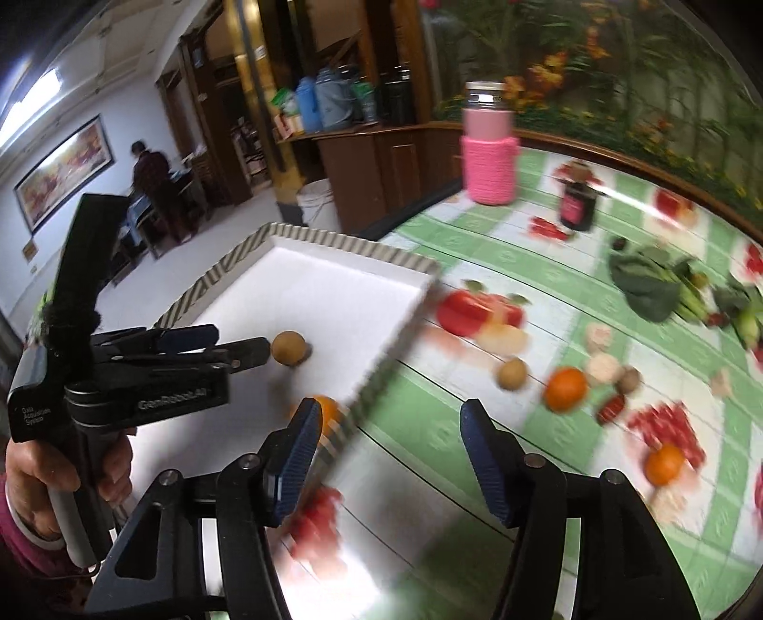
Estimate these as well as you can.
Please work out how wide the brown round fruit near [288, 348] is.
Roughly 29 millimeters.
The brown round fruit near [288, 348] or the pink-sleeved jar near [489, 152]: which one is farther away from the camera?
The pink-sleeved jar.
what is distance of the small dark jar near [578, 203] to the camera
Roughly 297 millimeters.
